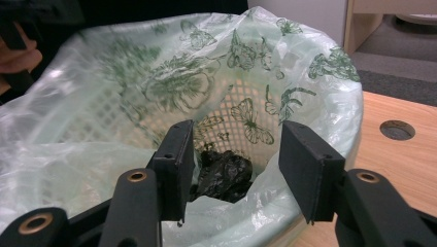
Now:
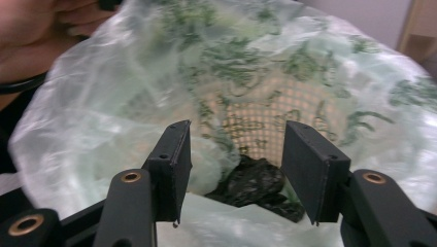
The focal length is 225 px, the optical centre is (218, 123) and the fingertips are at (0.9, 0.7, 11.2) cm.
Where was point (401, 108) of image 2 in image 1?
[317, 80]
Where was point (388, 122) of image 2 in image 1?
[310, 95]
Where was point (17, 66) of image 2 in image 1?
out of view
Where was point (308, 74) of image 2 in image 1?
[250, 63]
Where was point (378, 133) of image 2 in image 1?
[305, 106]
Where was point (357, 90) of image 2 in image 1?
[289, 69]
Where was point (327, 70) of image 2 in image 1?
[265, 55]
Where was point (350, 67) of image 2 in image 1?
[281, 49]
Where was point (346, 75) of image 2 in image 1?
[279, 57]
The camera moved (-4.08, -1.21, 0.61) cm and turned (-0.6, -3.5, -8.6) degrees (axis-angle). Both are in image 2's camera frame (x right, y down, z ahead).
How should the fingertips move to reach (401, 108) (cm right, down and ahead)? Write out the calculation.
In image 1: (317, 80)
Lens distortion: small
Without the rotation = (317, 80) rotated by (0.6, 3.5, 8.6) degrees = (340, 93)
Shift in x = 340 - 401 = -61 px
Pixels from centre = 340 - 218 = 122 px
Depth = (focal length * move right - pixels from centre * move ahead) / shift = (225 * (-4.08) - 122 * 0.61) / (-61) = (-918 - 74.42) / (-61) = -992.42 / (-61) = 16.3 cm
Right of the camera = (x - centre x) * depth / focal length = (401 - 218) * 16.3 / 225 = 13.3 cm
Down from the camera = (y - centre y) * depth / focal length = (108 - 123) * 16.3 / 225 = -1.1 cm
From the fingertips = (right, down, depth) - fingertips = (13.3, -1.1, 16.3) - (0.9, 0.7, 11.2) = (12.4, -1.8, 5.1) cm
Is that point where the fingertips would close? no
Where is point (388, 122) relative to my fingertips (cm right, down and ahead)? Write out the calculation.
In image 1: (310, 95)
Lens distortion: small
Without the rotation = (310, 95) rotated by (0.6, 3.5, 8.6) degrees = (330, 107)
Shift in x = 330 - 388 = -58 px
Pixels from centre = 330 - 218 = 112 px
Depth = (focal length * move right - pixels from centre * move ahead) / shift = (225 * (-4.08) - 112 * 0.61) / (-58) = (-918 - 68.32) / (-58) = -986.32 / (-58) = 17.0 cm
Right of the camera ~ 13.0 cm
Down from the camera ~ 0.0 cm
From the fingertips = (right, down, depth) - fingertips = (13.0, 0.0, 17.0) - (0.9, 0.7, 11.2) = (12.1, -0.7, 5.8) cm
Is that point where the fingertips would close? no
